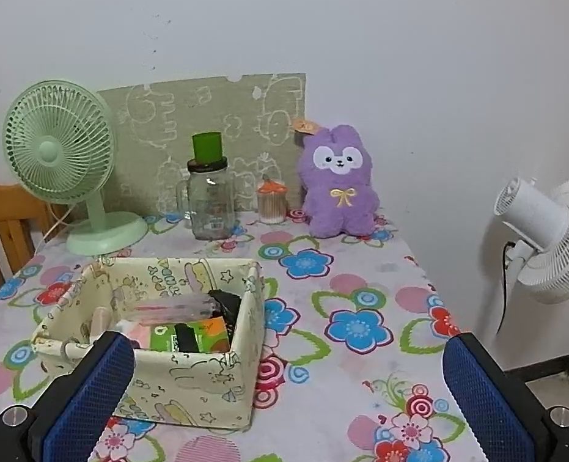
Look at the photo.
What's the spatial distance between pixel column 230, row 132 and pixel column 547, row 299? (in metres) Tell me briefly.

approx 0.747m

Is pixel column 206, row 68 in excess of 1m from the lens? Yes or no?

No.

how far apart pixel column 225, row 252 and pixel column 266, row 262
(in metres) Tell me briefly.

It comes to 0.083m.

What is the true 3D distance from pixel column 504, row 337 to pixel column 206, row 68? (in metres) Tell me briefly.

About 1.134m, straight-line.

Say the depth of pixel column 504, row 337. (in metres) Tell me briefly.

Depth: 1.022m.

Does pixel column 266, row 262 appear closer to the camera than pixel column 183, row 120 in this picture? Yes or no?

Yes.

